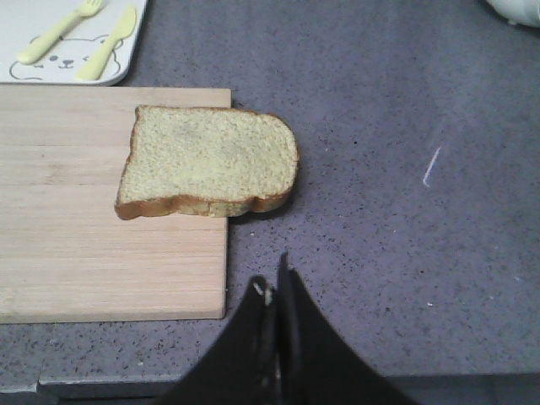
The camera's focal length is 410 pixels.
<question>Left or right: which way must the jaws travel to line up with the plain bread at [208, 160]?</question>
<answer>Left.</answer>
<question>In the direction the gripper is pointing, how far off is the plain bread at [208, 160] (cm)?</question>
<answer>Approx. 23.0 centimetres.</answer>
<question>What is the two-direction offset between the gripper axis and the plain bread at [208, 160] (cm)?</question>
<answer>Left: 5.3 centimetres / down: 2.4 centimetres.</answer>
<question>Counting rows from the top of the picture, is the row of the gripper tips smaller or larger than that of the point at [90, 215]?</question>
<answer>Larger.</answer>
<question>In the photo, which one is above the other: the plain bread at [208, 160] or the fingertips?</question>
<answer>The plain bread at [208, 160].</answer>
